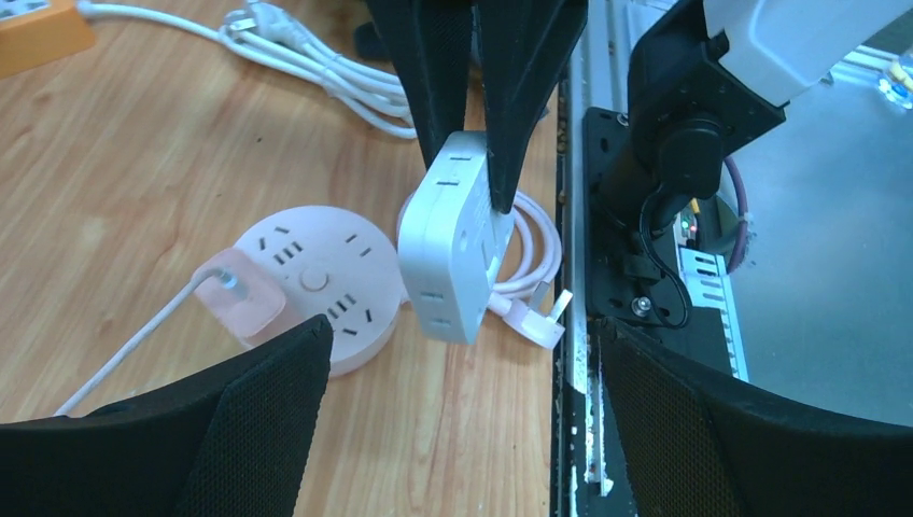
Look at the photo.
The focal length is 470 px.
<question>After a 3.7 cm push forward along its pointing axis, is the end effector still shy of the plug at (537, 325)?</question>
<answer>yes</answer>
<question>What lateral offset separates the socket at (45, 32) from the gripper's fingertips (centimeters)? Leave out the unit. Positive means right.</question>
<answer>-29.4</answer>
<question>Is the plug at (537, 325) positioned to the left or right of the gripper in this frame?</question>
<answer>right</answer>
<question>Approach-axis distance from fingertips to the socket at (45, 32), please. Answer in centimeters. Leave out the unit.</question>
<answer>24.0</answer>
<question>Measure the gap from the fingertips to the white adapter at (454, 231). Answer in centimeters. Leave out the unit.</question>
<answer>3.5</answer>
